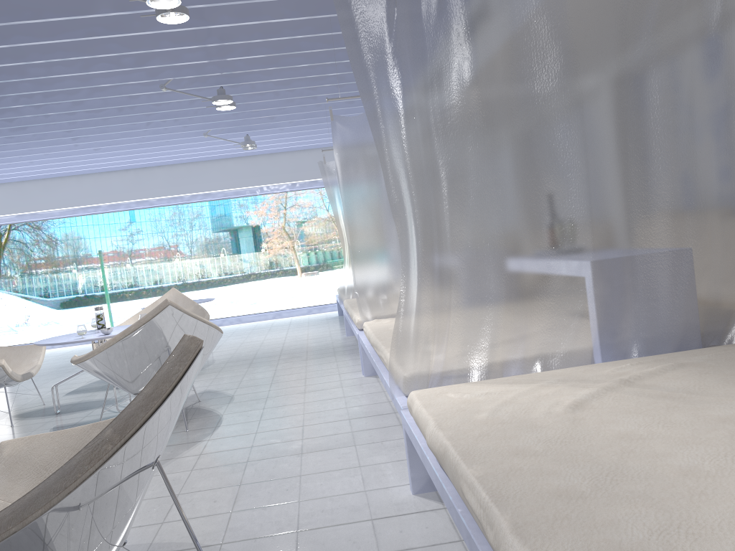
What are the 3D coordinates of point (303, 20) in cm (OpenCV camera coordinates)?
(-46, -181, 452)

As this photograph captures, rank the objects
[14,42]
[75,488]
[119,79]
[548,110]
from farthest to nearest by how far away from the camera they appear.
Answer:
[119,79]
[14,42]
[548,110]
[75,488]

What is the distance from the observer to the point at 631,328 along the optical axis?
244 centimetres

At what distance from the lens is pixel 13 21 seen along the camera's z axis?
12.1ft

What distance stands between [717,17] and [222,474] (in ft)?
8.85

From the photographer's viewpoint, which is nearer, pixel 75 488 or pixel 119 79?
pixel 75 488

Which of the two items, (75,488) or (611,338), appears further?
(611,338)

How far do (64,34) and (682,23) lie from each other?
3.57m

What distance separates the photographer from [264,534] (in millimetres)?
2121

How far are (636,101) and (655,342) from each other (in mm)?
917

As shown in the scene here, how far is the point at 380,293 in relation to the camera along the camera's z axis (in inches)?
179

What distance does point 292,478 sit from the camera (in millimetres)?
2629

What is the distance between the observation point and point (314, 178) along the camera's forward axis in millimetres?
9452

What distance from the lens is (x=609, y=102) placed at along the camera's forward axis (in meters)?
2.41

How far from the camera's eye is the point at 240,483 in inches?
104

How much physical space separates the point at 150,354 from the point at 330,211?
778cm

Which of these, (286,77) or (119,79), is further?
(286,77)

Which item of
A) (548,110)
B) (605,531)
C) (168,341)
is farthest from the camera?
(168,341)

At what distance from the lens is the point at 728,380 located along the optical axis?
1821 millimetres

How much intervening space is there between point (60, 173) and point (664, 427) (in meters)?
9.33

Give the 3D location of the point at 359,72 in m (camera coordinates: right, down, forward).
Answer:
(-0.03, -0.74, 2.32)

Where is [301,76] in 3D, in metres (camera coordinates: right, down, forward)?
(-0.58, -1.74, 5.56)

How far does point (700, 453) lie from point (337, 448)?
74.3 inches
